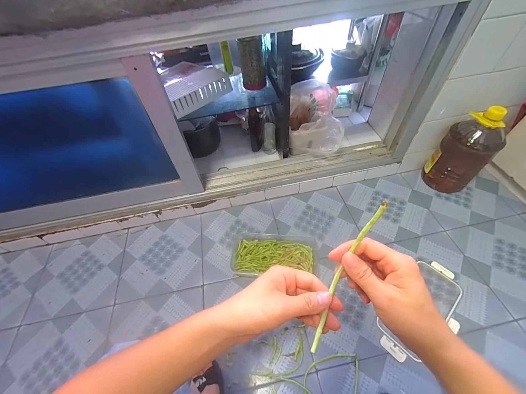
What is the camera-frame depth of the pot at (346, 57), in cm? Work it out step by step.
Edges: (331, 54), (366, 54)
Physical span parallel to the image plane ≈ 16.9 cm
Span in pixels = 366 − 331 = 35 px
Focal length ≈ 220 px
Depth = focal length × physical span / span in pixels = 220 × 16.9 / 35 = 106.2 cm
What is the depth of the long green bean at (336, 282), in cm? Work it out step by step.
Edges: (386, 200), (311, 352)
Physical span parallel to the image plane ≈ 17.4 cm
Span in pixels = √((386 − 311)² + (352 − 200)²) = 169 px
Depth = focal length × physical span / span in pixels = 220 × 17.4 / 169 = 22.7 cm
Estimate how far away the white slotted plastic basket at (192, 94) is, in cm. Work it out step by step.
Edges: (171, 105), (228, 74)
Physical span parallel to the image plane ≈ 22.4 cm
Span in pixels = √((228 − 171)² + (105 − 74)²) = 65 px
Depth = focal length × physical span / span in pixels = 220 × 22.4 / 65 = 75.8 cm
